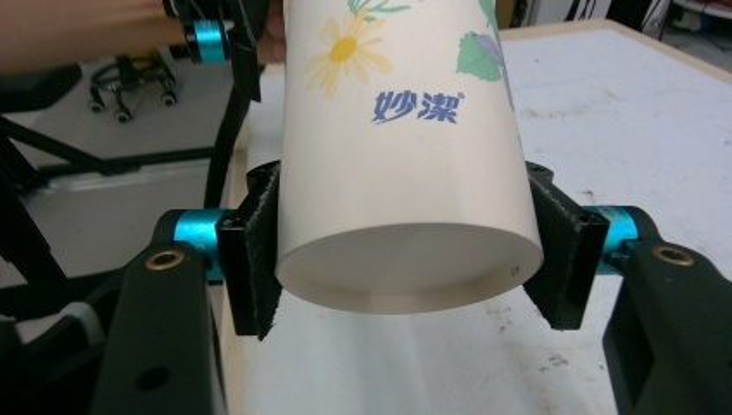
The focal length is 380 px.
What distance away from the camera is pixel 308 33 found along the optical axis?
0.299ft

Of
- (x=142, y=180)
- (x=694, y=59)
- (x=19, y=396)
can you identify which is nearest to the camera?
(x=19, y=396)

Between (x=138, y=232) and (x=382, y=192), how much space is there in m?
1.436

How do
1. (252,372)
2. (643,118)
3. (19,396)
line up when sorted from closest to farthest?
(19,396) → (252,372) → (643,118)

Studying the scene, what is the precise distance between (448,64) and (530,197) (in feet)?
0.115

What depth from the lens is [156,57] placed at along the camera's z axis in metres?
2.053

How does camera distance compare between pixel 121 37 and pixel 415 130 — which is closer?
pixel 415 130

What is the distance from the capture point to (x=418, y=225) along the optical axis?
0.225 feet

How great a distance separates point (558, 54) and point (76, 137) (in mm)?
2070

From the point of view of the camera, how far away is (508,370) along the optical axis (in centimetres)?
19.2

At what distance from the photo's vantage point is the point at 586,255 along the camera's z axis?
0.257 feet

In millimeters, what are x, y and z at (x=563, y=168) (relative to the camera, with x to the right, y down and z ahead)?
(165, -33, 310)

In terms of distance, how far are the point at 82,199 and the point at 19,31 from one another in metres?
1.426

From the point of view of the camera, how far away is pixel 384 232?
0.232ft

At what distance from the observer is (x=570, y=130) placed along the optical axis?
349mm

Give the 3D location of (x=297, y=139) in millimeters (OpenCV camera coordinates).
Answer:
(-15, -16, 85)

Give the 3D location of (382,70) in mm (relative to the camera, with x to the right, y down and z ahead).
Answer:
(4, -29, 79)

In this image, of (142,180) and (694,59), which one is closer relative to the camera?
(694,59)

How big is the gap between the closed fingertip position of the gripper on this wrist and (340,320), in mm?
123

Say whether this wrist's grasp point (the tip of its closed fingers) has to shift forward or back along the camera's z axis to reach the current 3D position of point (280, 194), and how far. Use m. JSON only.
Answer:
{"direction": "back", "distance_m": 0.024}

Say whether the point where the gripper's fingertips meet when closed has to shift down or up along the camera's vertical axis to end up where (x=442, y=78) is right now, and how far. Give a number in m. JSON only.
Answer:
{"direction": "up", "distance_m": 0.035}

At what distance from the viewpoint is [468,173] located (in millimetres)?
73

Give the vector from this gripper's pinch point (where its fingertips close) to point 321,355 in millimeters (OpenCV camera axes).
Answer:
(-32, 72, 92)

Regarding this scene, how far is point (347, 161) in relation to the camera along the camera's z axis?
0.245 ft

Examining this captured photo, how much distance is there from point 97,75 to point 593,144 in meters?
2.498

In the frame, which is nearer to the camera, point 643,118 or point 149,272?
point 149,272

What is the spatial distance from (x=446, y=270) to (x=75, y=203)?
1725mm
